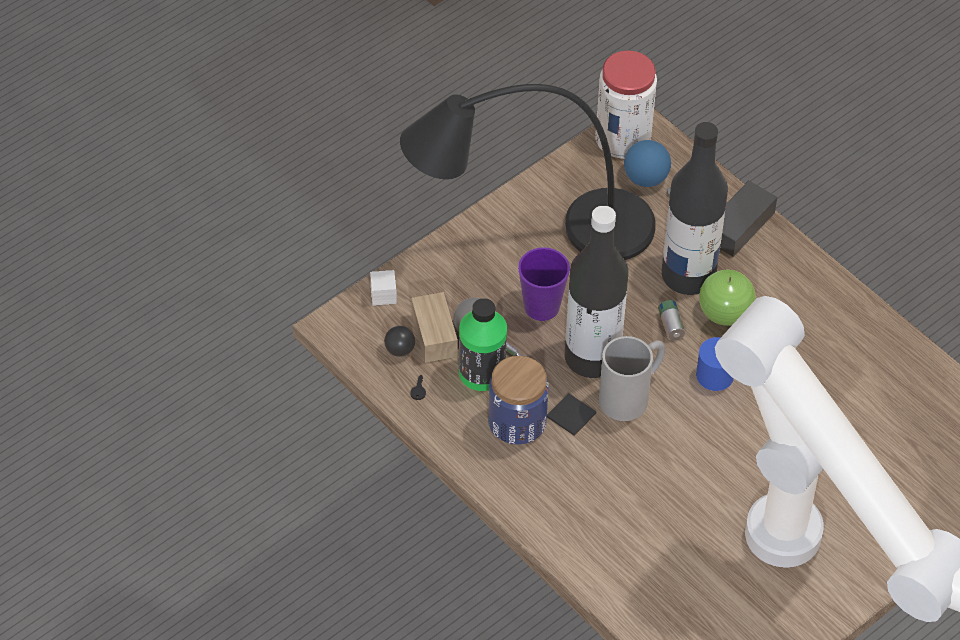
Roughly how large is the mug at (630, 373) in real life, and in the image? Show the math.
Real size ≈ 11.2 cm
Opposite edges: (624, 420), (635, 338)
Size in pixels = √((635 − 624)² + (420 − 338)²) = 83 px
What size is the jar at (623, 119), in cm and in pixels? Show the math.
Real size ≈ 15.9 cm
Opposite edges: (620, 157), (630, 51)
Size in pixels = √((630 − 620)² + (157 − 51)²) = 106 px
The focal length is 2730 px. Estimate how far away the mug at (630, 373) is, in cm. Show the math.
Depth = focal length × real size / size in pixels = 2730 × 11.2 / 83 = 368.4 cm
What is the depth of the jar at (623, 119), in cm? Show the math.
Depth = focal length × real size / size in pixels = 2730 × 15.9 / 106 = 409.5 cm
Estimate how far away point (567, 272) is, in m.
3.665
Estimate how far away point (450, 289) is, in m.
3.755
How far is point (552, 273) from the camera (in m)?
3.717
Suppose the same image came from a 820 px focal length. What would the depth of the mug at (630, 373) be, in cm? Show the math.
Depth = focal length × real size / size in pixels = 820 × 11.2 / 83 = 110.7 cm
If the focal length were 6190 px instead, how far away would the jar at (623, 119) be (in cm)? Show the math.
Depth = focal length × real size / size in pixels = 6190 × 15.9 / 106 = 928.5 cm
